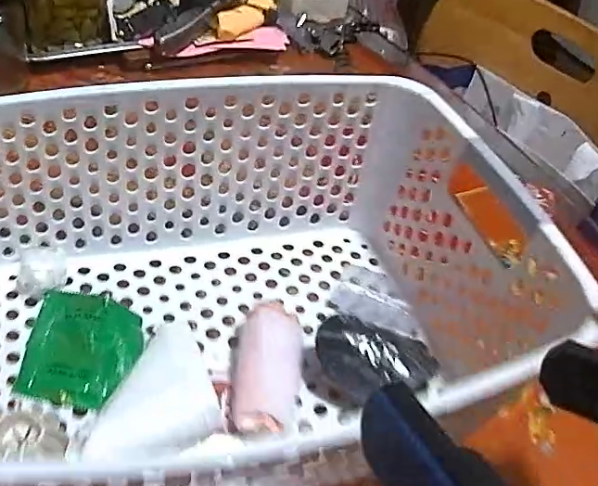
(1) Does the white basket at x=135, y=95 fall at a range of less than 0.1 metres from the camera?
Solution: no
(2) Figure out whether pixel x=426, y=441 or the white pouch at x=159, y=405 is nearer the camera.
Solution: Pixel x=426, y=441.
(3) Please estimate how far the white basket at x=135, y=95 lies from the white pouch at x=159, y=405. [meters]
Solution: About 0.165 metres.
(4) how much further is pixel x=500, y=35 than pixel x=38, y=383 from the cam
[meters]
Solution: by 0.496 metres
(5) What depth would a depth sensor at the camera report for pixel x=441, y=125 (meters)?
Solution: Its depth is about 0.339 metres.
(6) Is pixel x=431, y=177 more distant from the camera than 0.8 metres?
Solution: no
